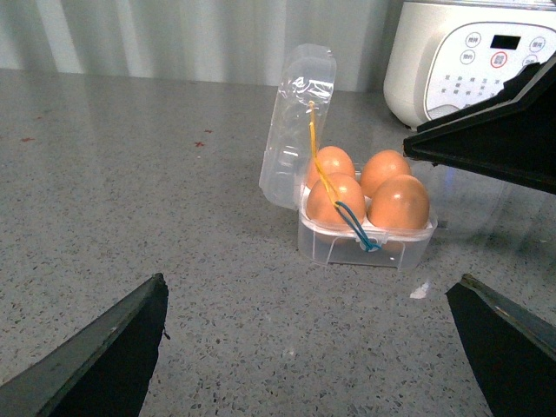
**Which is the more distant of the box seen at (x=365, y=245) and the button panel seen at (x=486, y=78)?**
the button panel

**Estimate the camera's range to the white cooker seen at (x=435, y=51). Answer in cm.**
42.9 centimetres

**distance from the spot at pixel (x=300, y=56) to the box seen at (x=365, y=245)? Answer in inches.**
4.9 inches

